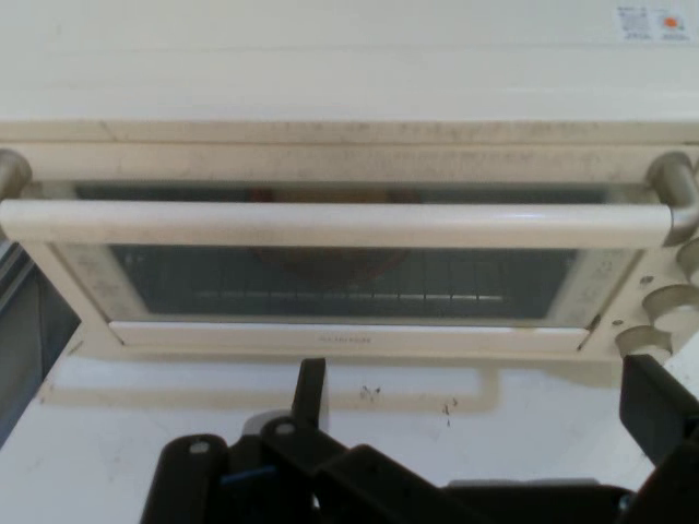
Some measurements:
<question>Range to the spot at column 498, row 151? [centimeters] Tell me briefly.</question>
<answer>The spot at column 498, row 151 lies at roughly 35.5 centimeters from the camera.</answer>
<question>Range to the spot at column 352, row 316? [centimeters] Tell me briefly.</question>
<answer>The spot at column 352, row 316 lies at roughly 54.6 centimeters from the camera.</answer>
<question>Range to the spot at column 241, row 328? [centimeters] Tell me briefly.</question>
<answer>The spot at column 241, row 328 lies at roughly 54.9 centimeters from the camera.</answer>
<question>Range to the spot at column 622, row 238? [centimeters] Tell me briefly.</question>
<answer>The spot at column 622, row 238 lies at roughly 32.7 centimeters from the camera.</answer>
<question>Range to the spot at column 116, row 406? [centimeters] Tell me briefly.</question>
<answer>The spot at column 116, row 406 lies at roughly 59.8 centimeters from the camera.</answer>
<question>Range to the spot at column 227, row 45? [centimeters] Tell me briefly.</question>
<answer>The spot at column 227, row 45 lies at roughly 36.9 centimeters from the camera.</answer>
